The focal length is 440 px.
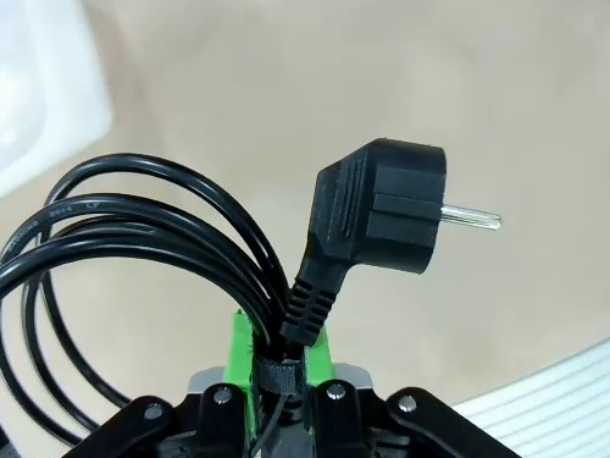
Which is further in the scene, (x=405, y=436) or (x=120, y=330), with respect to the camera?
(x=120, y=330)

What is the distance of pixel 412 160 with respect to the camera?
0.108 metres

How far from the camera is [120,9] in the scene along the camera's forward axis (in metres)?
0.351

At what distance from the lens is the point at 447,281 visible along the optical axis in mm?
370

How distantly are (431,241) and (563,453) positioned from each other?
0.676 m

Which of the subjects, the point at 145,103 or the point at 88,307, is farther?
the point at 88,307

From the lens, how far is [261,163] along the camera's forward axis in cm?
36.7

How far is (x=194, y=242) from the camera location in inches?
4.90

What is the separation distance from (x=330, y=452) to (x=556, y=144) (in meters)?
0.350

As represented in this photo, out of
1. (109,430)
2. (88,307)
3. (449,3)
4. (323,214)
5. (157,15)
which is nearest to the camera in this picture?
(109,430)

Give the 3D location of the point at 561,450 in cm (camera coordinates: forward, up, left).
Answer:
(54.6, -34.1, -40.5)

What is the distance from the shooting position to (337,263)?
0.115 m

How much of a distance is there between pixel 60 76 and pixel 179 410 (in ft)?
0.884

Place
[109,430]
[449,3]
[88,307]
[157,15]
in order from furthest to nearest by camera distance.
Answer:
1. [88,307]
2. [157,15]
3. [449,3]
4. [109,430]

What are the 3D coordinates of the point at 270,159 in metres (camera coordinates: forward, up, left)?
(0.366, 0.058, 0.029)

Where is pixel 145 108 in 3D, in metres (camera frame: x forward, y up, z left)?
(0.368, 0.108, 0.141)

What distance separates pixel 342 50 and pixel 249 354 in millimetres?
288

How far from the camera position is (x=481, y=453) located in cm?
8.4

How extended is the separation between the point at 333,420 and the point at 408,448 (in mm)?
20

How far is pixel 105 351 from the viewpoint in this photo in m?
0.421

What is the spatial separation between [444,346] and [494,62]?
0.826 feet

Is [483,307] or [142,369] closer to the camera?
[483,307]

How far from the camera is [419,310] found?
0.377 metres
